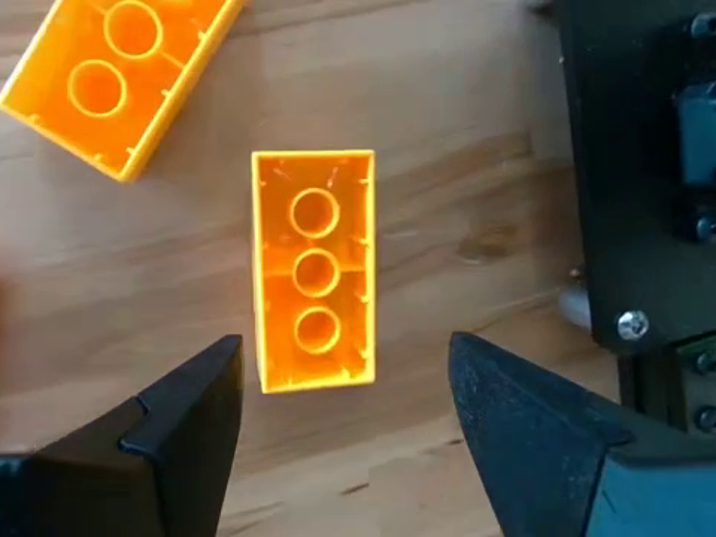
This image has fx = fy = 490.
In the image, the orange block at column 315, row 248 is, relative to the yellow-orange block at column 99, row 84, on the right.
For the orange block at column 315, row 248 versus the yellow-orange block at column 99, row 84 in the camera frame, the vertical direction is down.
